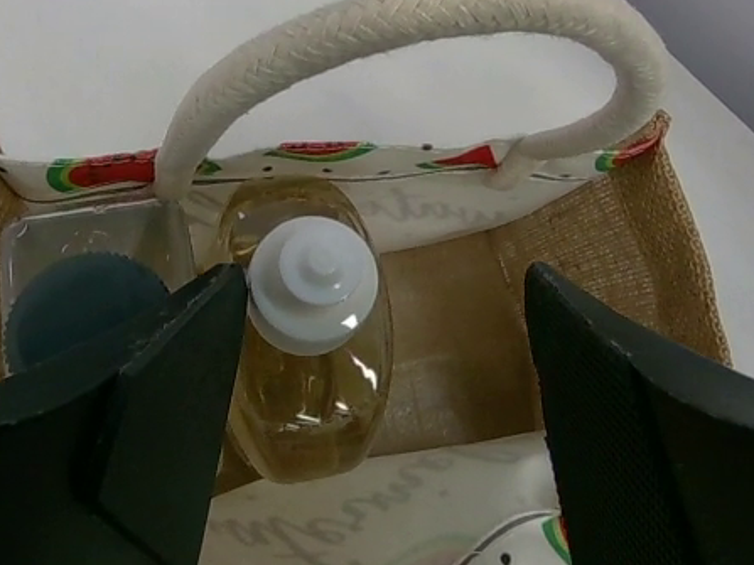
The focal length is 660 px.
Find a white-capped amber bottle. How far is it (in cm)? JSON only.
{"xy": [316, 397], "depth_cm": 17.0}
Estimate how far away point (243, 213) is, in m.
0.189
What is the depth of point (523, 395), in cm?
33.6
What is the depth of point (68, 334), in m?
0.139
